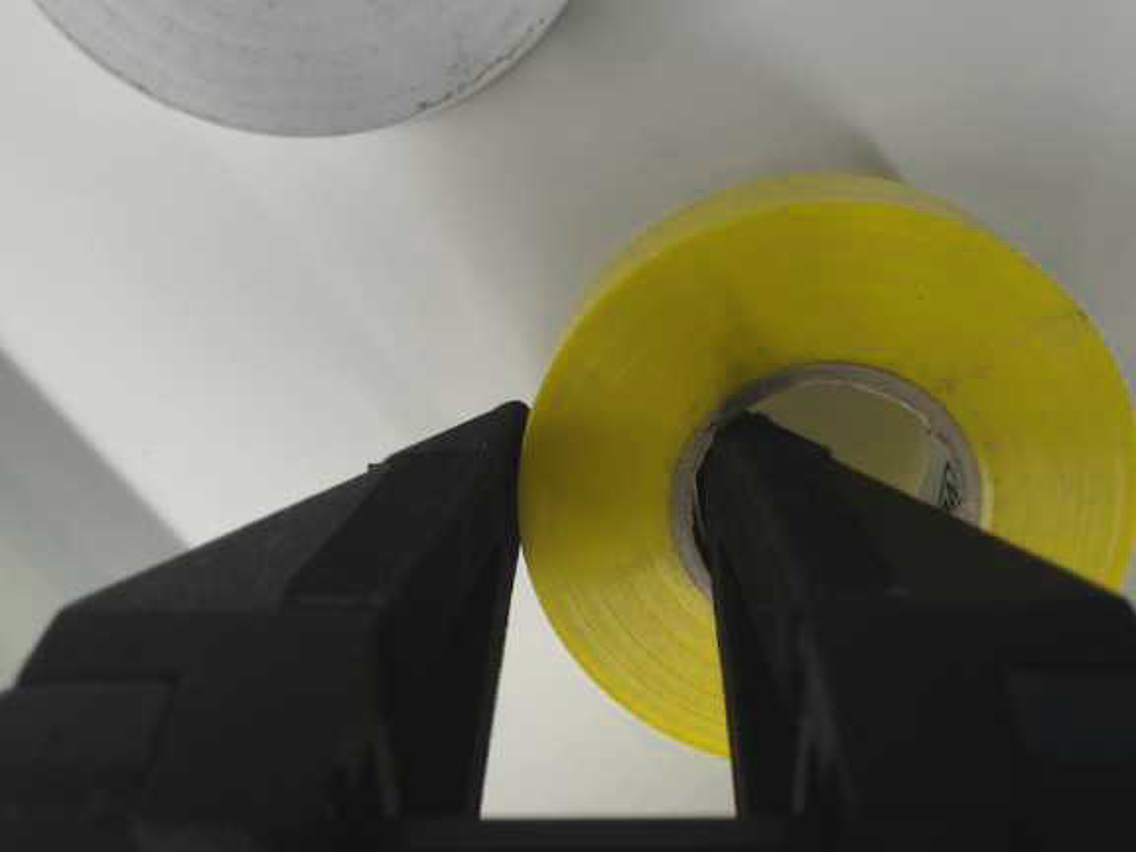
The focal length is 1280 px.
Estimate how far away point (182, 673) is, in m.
0.08
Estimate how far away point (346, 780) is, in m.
0.09
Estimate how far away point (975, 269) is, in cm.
13.5
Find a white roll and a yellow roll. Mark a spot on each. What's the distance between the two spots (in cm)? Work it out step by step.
White roll: pixel (265, 18), depth ~ 15.3 cm
Yellow roll: pixel (778, 275), depth ~ 13.6 cm
Offset in the image plane ~ 6.7 cm
Depth offset = 15.3 - 13.6 = 1.7 cm
Straight-line distance = sqrt(offset in the image plane**2 + depth offset**2) = sqrt(6.7**2 + 1.7**2) = 6.9 cm
